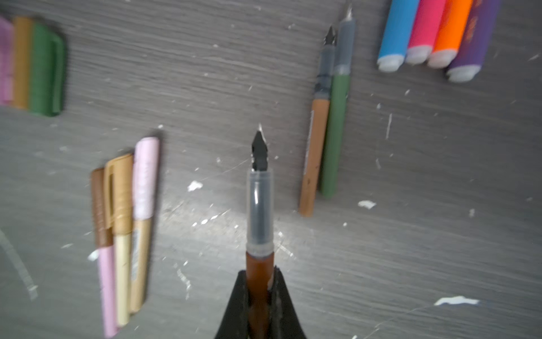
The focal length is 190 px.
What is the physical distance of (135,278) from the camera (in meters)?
0.153

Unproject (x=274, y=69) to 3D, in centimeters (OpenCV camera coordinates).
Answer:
(1.1, -6.9, 13.7)

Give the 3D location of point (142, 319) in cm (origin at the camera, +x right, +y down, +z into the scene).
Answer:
(-10.4, 12.4, 17.0)

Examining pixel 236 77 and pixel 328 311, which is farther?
pixel 328 311

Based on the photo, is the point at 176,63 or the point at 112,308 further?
the point at 112,308

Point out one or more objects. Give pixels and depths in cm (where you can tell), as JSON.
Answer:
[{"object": "brown pen", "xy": [260, 211]}, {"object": "table", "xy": [411, 235], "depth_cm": 15.1}]

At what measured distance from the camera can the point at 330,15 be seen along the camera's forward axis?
0.429 ft

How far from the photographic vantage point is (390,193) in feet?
0.481

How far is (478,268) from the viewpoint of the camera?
6.03 inches

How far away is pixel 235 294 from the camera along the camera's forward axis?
7.8 centimetres

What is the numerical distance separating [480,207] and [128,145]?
276mm

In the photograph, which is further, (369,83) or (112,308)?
(112,308)

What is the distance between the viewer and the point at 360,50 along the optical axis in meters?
0.133

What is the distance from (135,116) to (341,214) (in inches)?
6.87

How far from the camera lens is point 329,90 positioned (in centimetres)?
12.9

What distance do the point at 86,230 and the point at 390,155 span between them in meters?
0.251

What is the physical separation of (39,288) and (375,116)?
1.031 ft

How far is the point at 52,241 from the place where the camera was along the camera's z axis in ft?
0.532
